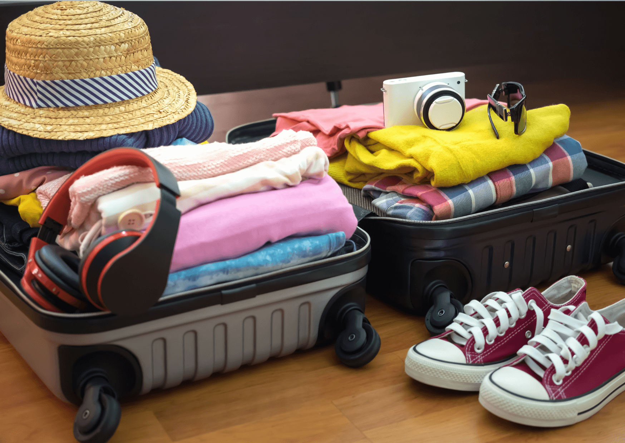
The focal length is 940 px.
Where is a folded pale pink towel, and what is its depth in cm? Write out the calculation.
Position in the image: (179, 168)
Opposite edges: (40, 200), (312, 136)
Size in the image = √((312 - 40)² + (200 - 136)²) = 279 px
Physical size ≈ 29.8 cm
Distance from the camera = focal length · physical size / size in the image = 940 · 29.8 / 279 = 100.4 cm
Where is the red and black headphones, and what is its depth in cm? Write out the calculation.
Position in the image: (110, 256)
Opposite edges: (44, 307), (176, 182)
Size in the image = √((176 - 44)² + (307 - 182)²) = 182 px
Physical size ≈ 16.9 cm
Distance from the camera = focal length · physical size / size in the image = 940 · 16.9 / 182 = 87.3 cm
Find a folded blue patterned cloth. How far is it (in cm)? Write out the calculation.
Position in the image: (481, 188)
Opposite edges: (374, 205), (585, 162)
Size in the image = √((585 - 374)² + (205 - 162)²) = 215 px
Physical size ≈ 26.2 cm
Distance from the camera = focal length · physical size / size in the image = 940 · 26.2 / 215 = 114.5 cm
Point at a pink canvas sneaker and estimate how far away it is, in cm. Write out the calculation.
Position in the image: (488, 334)
Opposite edges: (414, 378), (584, 280)
Size in the image = √((584 - 414)² + (378 - 280)²) = 196 px
Physical size ≈ 20.7 cm
Distance from the camera = focal length · physical size / size in the image = 940 · 20.7 / 196 = 99.3 cm
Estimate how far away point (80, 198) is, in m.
0.939
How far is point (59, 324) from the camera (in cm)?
90.5
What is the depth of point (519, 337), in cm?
100.0
